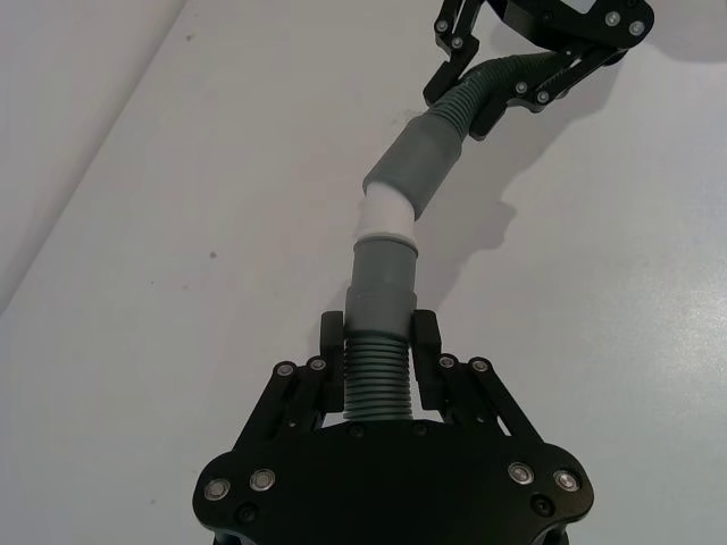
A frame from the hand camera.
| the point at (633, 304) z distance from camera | 25.2 cm. |
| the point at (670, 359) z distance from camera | 23.7 cm. |
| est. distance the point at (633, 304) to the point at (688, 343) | 3.3 cm. |
